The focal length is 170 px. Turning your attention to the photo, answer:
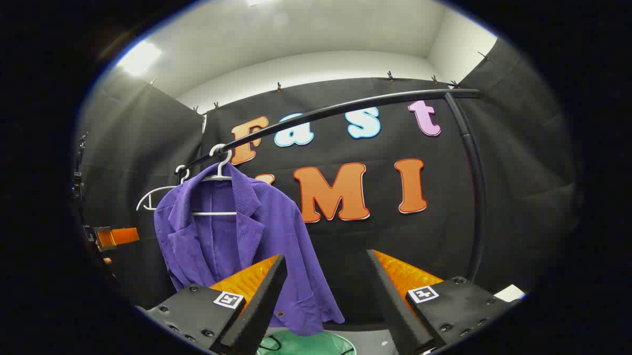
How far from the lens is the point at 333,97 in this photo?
102.2 cm

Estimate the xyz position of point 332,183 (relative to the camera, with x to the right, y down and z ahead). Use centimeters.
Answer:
(8.5, 3.3, 87.4)

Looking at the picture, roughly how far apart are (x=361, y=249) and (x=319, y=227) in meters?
0.27

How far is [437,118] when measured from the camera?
802 mm

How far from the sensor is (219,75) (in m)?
1.71

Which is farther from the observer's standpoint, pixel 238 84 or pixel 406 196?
pixel 238 84

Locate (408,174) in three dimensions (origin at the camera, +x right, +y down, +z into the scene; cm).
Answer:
(49.1, -2.1, 80.5)

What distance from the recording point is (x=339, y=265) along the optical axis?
813mm

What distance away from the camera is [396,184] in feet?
2.67

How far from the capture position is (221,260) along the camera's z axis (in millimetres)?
365

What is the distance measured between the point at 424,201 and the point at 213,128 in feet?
5.13

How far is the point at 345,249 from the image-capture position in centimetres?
81.9

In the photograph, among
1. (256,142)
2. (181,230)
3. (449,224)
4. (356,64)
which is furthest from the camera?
(356,64)

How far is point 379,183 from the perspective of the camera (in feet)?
2.74

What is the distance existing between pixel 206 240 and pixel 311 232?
58.4 centimetres

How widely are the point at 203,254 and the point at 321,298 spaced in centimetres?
36.8

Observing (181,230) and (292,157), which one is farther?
(292,157)
